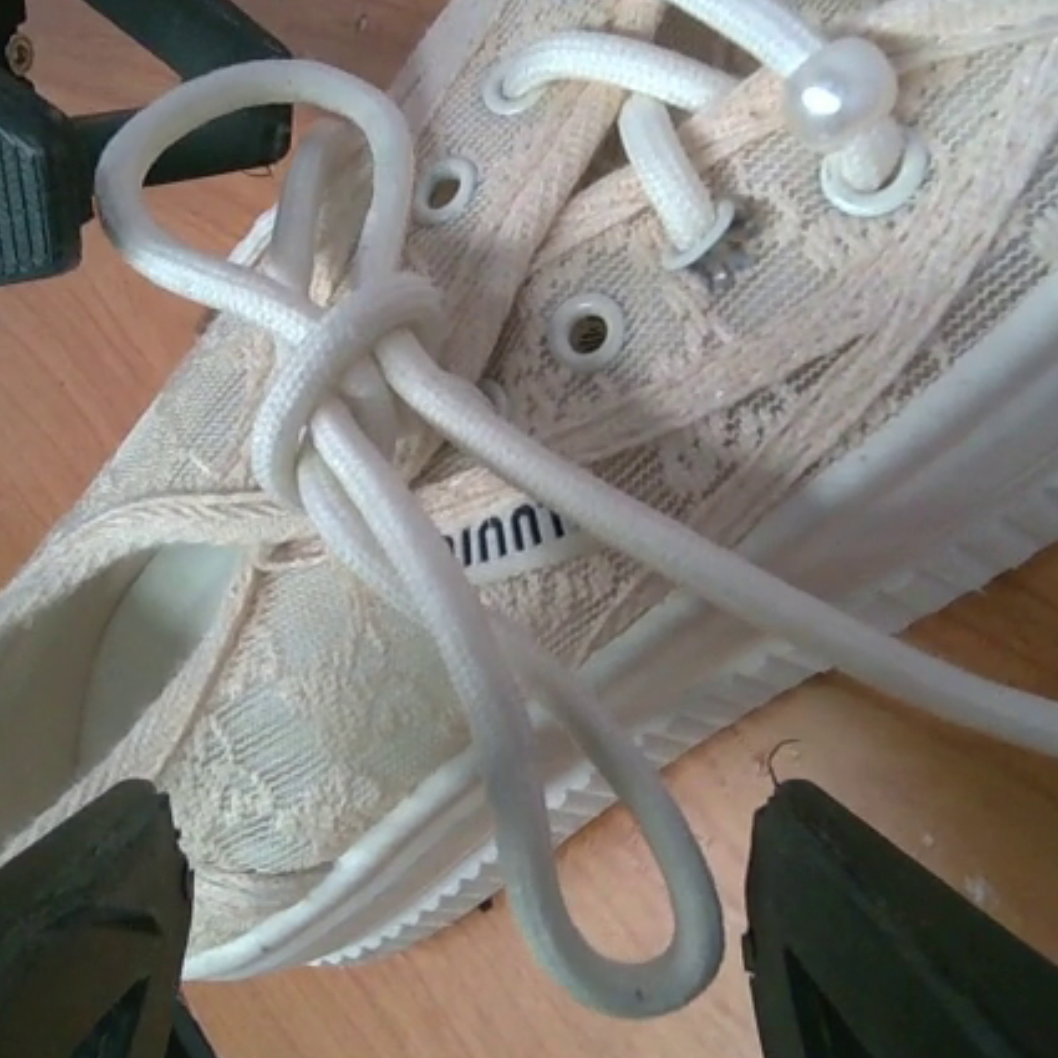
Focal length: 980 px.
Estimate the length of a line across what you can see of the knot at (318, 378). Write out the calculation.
Actual size ≈ 1.3 cm
Edges: (276, 363), (393, 405)
Size in pixels = √((393 - 276)² + (405 - 363)²) = 124 px
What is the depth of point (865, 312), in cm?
8.8
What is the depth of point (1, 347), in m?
0.31
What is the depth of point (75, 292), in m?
0.28
